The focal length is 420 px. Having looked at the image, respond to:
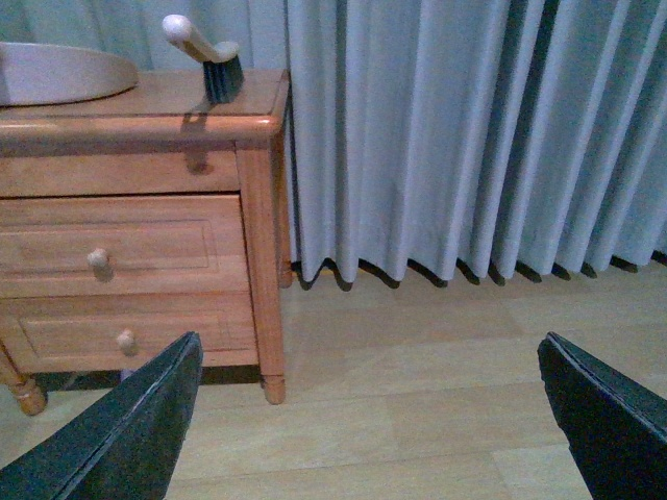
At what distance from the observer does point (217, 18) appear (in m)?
0.741

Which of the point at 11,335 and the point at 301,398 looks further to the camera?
the point at 301,398

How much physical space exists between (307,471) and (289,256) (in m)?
0.469

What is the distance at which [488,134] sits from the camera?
2.721ft

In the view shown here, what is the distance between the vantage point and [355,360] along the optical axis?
0.861 meters

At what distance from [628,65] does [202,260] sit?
842mm

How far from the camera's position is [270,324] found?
62.8cm

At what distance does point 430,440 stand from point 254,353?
0.333m

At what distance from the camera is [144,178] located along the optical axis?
50.8 centimetres

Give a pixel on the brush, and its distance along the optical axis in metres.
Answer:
(210, 57), 0.489 metres

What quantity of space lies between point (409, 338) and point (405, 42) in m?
0.601

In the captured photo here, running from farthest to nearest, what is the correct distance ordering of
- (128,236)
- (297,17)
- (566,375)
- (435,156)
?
(435,156), (297,17), (128,236), (566,375)

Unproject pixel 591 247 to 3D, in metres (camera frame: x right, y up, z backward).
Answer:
(0.621, 0.019, -0.992)

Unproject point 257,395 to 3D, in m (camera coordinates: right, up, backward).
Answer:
(-0.141, -0.263, -0.775)

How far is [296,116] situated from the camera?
2.655 ft

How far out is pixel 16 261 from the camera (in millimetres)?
542

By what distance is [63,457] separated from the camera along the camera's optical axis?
6.3cm

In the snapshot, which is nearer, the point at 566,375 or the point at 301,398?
the point at 566,375
